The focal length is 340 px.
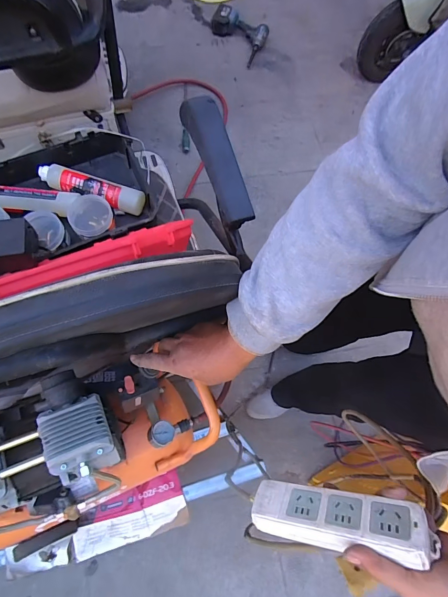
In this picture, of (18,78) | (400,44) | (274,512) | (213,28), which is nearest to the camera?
(274,512)

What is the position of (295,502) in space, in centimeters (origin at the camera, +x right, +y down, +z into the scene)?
(7.7, 22.6, 36.9)

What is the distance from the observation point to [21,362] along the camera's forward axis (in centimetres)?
31.6

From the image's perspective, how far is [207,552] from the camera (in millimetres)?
960

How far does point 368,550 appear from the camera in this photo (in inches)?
12.25

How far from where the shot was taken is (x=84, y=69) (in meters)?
0.734

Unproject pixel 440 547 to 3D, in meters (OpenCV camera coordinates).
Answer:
(0.195, 0.228, 0.313)

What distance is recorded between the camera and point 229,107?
1613 mm

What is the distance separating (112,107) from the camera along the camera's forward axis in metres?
0.890

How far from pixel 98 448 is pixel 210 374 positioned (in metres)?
0.256

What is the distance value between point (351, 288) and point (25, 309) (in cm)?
29.1

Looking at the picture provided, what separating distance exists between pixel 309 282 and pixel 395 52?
5.666 feet

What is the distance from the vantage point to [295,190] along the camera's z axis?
151.2cm

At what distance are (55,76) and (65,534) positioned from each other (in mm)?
1030

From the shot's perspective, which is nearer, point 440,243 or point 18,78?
point 440,243

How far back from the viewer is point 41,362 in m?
0.319

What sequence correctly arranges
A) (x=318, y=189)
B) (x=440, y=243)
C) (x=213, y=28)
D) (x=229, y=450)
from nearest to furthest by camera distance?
1. (x=440, y=243)
2. (x=318, y=189)
3. (x=229, y=450)
4. (x=213, y=28)

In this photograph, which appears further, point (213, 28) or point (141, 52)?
point (213, 28)

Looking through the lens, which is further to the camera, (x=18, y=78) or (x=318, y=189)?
(x=18, y=78)

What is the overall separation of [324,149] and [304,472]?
52.48 inches

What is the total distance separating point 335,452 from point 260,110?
4.855ft

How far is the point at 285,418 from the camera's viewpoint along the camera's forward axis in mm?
1153

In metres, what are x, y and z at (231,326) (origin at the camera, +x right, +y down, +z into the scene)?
(0.006, 0.032, 0.372)
